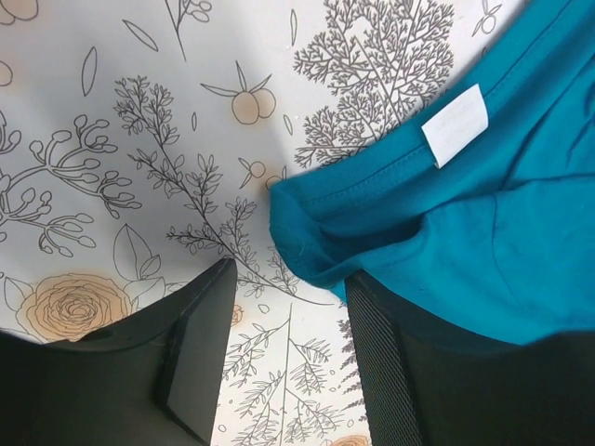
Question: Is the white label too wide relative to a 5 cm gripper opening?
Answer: No

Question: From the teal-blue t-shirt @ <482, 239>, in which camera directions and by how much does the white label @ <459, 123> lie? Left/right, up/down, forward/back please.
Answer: Left 3 cm, up 5 cm and back 3 cm

